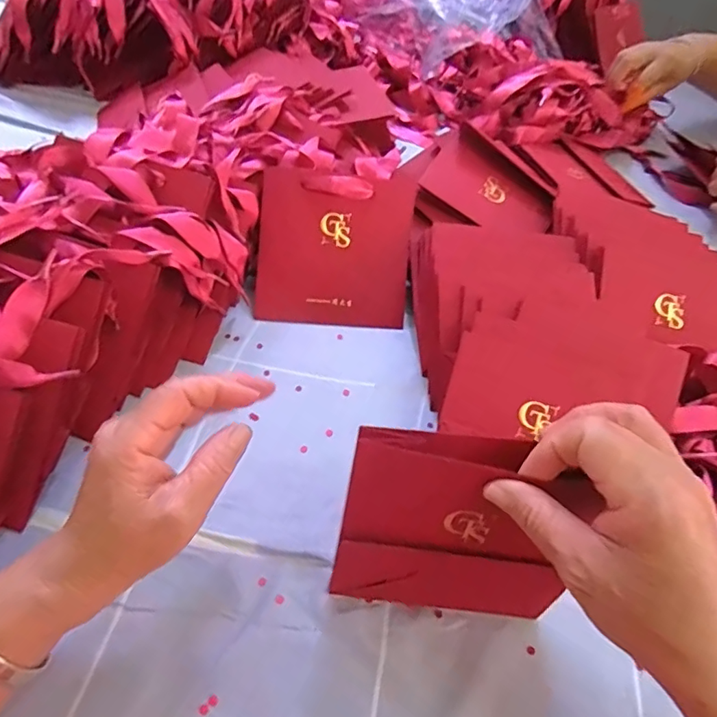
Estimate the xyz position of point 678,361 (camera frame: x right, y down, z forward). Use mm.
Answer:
(256, 2, 404)

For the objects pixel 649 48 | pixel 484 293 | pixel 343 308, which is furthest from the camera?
pixel 649 48

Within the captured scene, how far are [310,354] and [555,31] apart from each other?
0.821 metres

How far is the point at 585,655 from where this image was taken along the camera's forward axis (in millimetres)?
328

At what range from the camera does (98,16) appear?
2.047 ft

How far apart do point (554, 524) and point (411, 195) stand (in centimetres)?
34.2

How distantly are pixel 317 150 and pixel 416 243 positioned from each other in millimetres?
132

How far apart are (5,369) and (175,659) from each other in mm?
203

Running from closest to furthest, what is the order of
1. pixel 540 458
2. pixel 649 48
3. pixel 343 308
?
pixel 540 458 → pixel 343 308 → pixel 649 48

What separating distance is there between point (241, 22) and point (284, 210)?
1.291 feet

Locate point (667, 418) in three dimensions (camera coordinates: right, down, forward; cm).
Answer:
(23.7, 4.6, 38.6)

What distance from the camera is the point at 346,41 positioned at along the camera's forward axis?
29.13 inches

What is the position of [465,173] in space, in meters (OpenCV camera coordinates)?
(0.115, -0.199, 0.540)

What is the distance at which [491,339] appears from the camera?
39.7 centimetres

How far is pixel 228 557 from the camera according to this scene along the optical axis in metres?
0.336

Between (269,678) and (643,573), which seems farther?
(269,678)

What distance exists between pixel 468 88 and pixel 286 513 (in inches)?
27.65

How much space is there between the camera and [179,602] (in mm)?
318

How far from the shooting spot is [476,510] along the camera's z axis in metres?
0.271

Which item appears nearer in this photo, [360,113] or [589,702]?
[589,702]

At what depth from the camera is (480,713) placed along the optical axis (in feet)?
0.978

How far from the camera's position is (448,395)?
380mm

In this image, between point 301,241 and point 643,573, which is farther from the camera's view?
point 301,241
